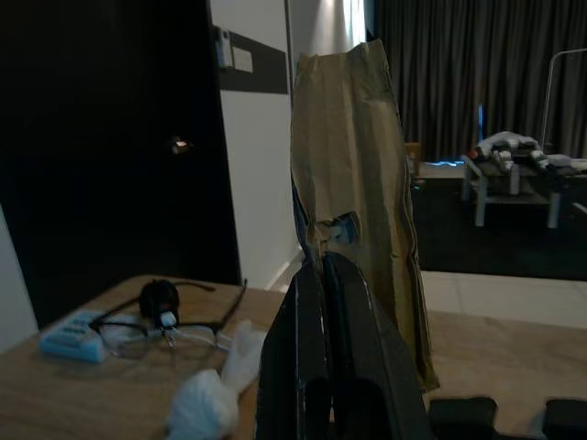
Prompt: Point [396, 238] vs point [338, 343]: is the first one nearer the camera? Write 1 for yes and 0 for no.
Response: 0

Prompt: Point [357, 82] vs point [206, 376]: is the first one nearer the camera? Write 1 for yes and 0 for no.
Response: 1

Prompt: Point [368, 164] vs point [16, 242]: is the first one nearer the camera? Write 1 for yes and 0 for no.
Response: 1

